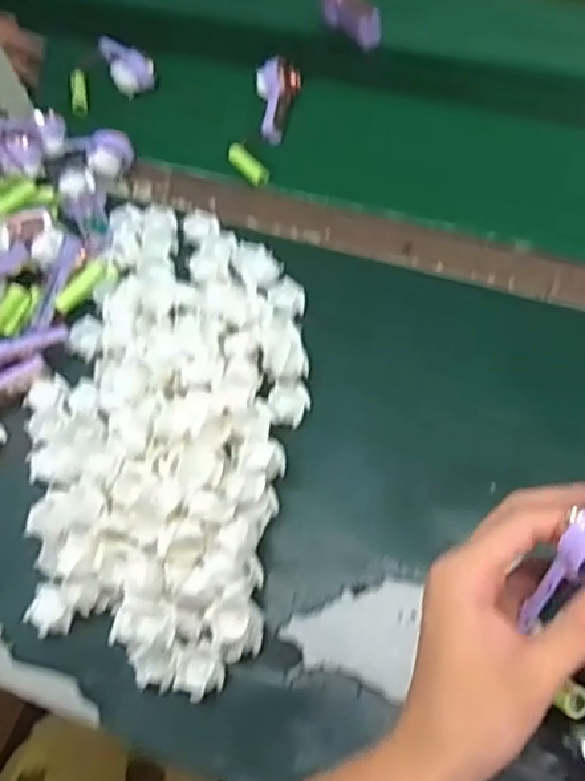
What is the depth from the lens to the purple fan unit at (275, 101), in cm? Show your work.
Edges: (268, 58), (277, 145)
Real size parallel to the image plane ≈ 9.0 cm
Size in pixels = sqrt((277 - 268)^2 + (145 - 58)^2) = 87 px
Focal length ≈ 770 px
Depth = focal length * real size / size in pixels = 770 * 9.0 / 87 = 79.7 cm
